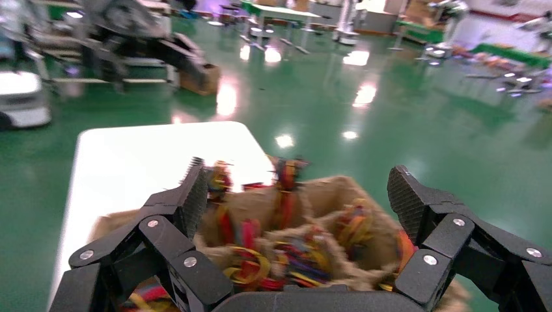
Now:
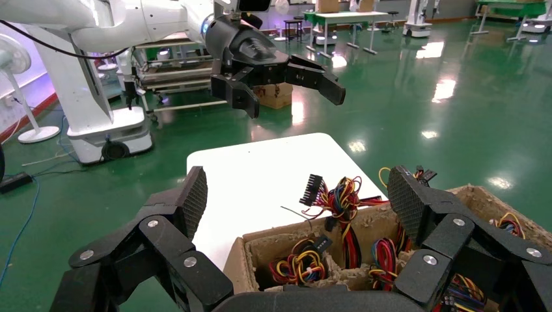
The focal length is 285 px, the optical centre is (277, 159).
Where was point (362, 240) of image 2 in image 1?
[238, 221]
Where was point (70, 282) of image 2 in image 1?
on the gripper
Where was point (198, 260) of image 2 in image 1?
on the gripper
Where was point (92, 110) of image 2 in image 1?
out of view
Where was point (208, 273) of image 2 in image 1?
on the gripper
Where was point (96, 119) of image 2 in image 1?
out of view
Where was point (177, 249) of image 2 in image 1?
on the gripper
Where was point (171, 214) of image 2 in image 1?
on the gripper
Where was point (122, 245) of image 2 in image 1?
on the gripper
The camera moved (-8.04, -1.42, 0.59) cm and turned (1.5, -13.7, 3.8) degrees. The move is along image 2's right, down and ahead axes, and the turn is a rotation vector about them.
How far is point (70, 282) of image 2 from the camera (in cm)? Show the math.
Match in image 1: it moves with the camera, so can't triangulate
Depth ≈ 7.5 cm
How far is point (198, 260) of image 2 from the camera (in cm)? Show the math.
Match in image 1: it moves with the camera, so can't triangulate
Depth ≈ 8.1 cm
